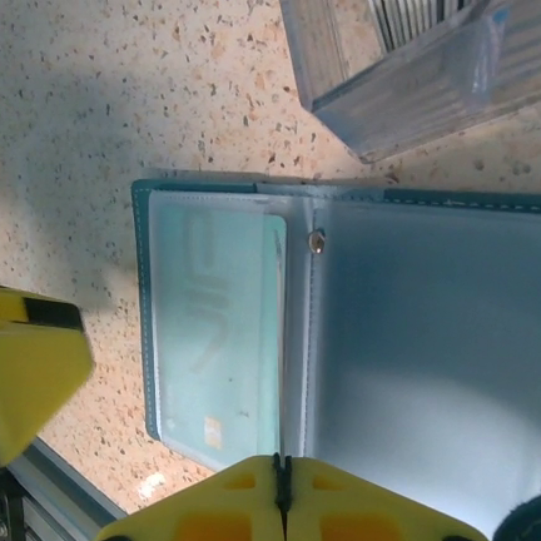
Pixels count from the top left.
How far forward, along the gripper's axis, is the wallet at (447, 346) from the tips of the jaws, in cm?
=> About 2.8 centimetres, forward only.
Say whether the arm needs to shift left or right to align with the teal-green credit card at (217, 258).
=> I'd say left.
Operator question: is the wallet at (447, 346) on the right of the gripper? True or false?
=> true
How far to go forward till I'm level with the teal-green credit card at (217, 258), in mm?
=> The teal-green credit card at (217, 258) is 74 millimetres ahead.
